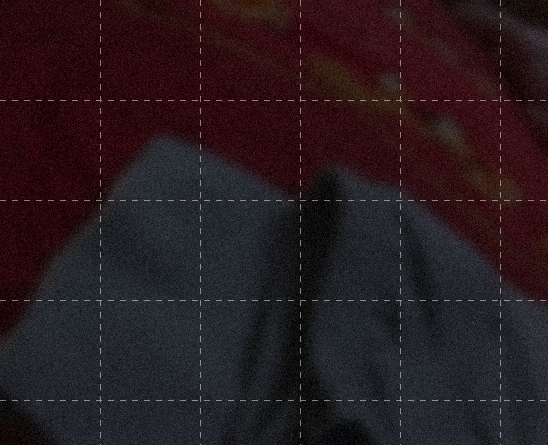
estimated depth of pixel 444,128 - 53.0 centimetres
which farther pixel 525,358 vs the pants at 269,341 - pixel 525,358
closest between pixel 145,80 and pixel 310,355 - pixel 310,355
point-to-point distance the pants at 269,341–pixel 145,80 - 15.9 centimetres
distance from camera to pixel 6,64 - 21.9 centimetres
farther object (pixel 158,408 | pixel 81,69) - pixel 81,69
